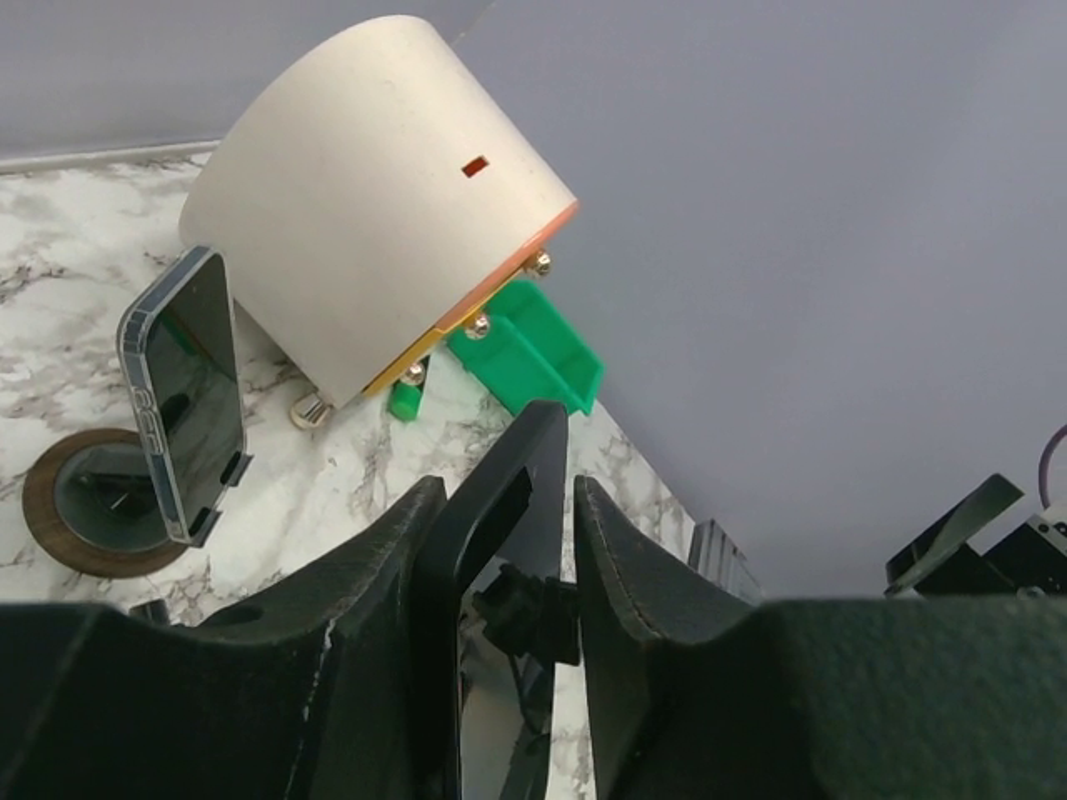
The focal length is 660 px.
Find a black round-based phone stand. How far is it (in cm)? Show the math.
Pixel: (90, 507)
Edges: (65, 439), (125, 577)
Span in the image = sqrt((125 - 65)**2 + (577 - 439)**2) = 150 px
Physical span ~ 8.8 cm
Distance from the camera = focal length * physical span / span in the image = 660 * 8.8 / 150 = 38.7 cm
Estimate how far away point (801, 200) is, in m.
0.78
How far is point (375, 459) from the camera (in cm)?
55.9
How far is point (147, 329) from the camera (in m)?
0.25
